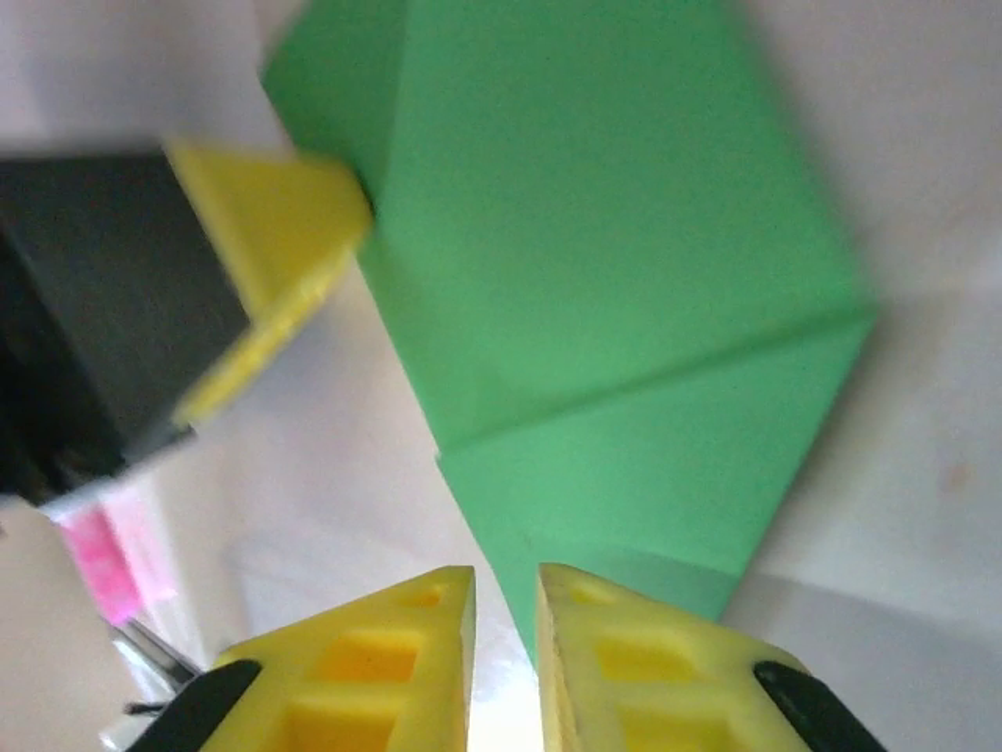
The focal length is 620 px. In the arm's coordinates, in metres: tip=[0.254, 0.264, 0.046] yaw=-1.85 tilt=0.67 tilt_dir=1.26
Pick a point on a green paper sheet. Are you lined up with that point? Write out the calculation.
Green paper sheet: at (652, 489)
Spot straight below the gripper: (624, 485)
Offset right in the picture ≈ 0.006 m
Offset up in the picture ≈ 0.002 m
Picture right, in the arm's axes = (cos(yaw), sin(yaw)) = (cos(-1.85), sin(-1.85)) = (-0.276, -0.961)
Picture up, in the arm's axes = (-sin(yaw), cos(yaw)) = (0.961, -0.276)
Move = offset right · picture right + offset up · picture up = 0.006 · (-0.276, -0.961) + 0.002 · (0.961, -0.276) = (0.000, -0.006) m
New position = tip + move = (0.254, 0.264) + (0.000, -0.006) = (0.254, 0.258) m
Distance to move = √(0.000² + (-0.006)²) = 0.006 m
Lined up (within 0.02 m)? 0.006 < 0.02, so yes
